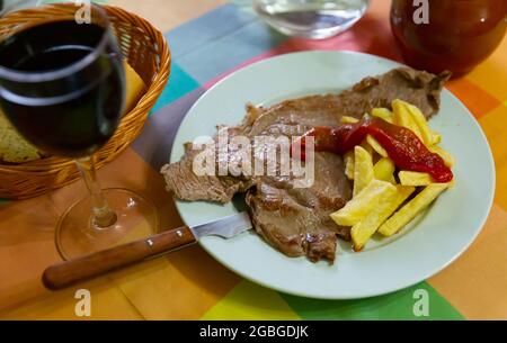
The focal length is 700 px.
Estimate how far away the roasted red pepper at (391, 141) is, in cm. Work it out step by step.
Opposite edges: (301, 141), (450, 168)
True size ~ 11.9 cm
Size in the image = sqrt((450 - 301)**2 + (168 - 141)**2) = 151 px
Distance = focal length * true size / size in the image = 700 * 11.9 / 151 = 55.2 cm
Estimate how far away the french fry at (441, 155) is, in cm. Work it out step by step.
Opposite edges: (432, 145), (453, 165)
True size ~ 2.3 cm
Size in the image = sqrt((453 - 432)**2 + (165 - 145)**2) = 29 px
Distance = focal length * true size / size in the image = 700 * 2.3 / 29 = 55.5 cm
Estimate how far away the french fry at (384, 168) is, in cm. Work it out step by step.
Opposite edges: (384, 157), (384, 181)
True size ~ 1.8 cm
Size in the image = 181 - 157 = 24 px
Distance = focal length * true size / size in the image = 700 * 1.8 / 24 = 52.5 cm
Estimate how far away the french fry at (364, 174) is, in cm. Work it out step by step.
Opposite edges: (357, 145), (356, 195)
True size ~ 3.8 cm
Size in the image = sqrt((357 - 356)**2 + (195 - 145)**2) = 50 px
Distance = focal length * true size / size in the image = 700 * 3.8 / 50 = 53.2 cm
